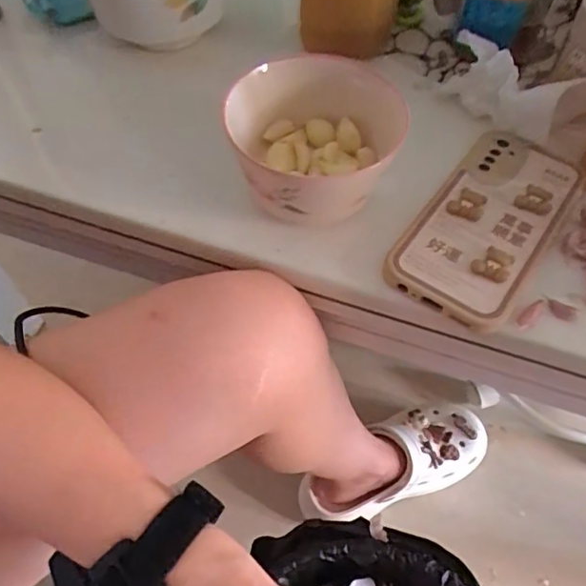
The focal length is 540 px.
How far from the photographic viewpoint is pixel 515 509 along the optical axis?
70.9 cm

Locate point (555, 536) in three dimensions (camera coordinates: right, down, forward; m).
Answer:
(0.344, 0.321, 0.694)

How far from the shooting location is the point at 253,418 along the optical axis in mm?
336

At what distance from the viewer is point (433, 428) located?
0.68 m

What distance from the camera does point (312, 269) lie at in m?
0.34

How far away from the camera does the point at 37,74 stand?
48.5cm

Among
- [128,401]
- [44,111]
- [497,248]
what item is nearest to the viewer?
[128,401]

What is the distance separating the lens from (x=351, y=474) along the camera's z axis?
591mm

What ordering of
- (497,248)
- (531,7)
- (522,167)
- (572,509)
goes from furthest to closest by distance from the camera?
(572,509)
(531,7)
(522,167)
(497,248)

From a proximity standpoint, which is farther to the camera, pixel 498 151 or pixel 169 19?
pixel 169 19

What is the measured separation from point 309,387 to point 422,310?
0.309ft

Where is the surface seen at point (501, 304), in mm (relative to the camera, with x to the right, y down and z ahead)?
(123, 7, 314)

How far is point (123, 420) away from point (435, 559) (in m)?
0.31

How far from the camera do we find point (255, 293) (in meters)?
0.32

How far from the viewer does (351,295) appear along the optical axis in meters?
0.34

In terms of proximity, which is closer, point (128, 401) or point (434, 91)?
point (128, 401)

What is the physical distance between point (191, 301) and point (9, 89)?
332 mm

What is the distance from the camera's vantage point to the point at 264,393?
1.040ft

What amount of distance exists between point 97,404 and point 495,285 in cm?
23.9

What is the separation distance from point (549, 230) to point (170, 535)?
28.9 cm

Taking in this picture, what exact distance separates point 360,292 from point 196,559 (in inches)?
7.01

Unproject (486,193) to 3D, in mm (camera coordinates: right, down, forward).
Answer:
(130, -66, 360)

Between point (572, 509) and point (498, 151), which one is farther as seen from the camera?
point (572, 509)
